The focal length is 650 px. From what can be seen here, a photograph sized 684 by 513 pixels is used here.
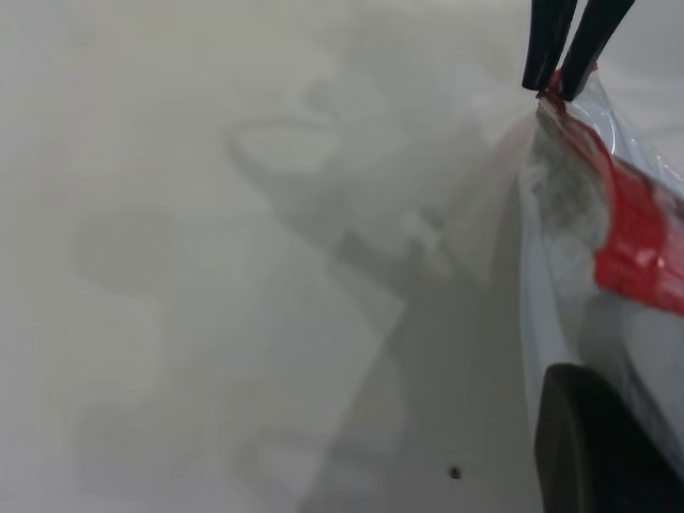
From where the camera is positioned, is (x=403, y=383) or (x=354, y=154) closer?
(x=403, y=383)

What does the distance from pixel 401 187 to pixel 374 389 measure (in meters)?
0.109

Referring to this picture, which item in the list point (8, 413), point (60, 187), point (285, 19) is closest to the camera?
point (8, 413)

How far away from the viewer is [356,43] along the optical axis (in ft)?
1.236

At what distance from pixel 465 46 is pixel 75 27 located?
0.217 m

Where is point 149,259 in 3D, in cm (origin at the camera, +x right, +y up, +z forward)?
(-8.4, 0.2, 27.6)

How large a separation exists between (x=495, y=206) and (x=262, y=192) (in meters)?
0.116

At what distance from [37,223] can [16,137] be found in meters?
0.051

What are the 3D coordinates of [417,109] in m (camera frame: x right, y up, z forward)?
(0.037, 0.084, 0.357)

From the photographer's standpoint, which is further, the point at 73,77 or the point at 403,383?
the point at 73,77

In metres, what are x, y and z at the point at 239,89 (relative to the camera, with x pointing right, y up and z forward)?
(-0.057, 0.091, 0.341)

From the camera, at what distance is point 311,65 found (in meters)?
0.360

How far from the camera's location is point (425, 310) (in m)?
0.288

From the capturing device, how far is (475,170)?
0.339 m

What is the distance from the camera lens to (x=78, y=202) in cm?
28.5

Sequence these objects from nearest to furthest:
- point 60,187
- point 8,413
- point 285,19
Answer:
point 8,413, point 60,187, point 285,19

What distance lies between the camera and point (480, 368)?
27.6 cm

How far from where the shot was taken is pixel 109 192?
291 millimetres

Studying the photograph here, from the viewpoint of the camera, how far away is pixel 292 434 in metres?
0.245

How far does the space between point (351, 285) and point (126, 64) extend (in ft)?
0.547

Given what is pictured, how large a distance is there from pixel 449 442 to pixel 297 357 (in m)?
0.068

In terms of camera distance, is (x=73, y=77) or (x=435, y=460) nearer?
(x=435, y=460)

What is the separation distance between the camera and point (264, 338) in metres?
0.266
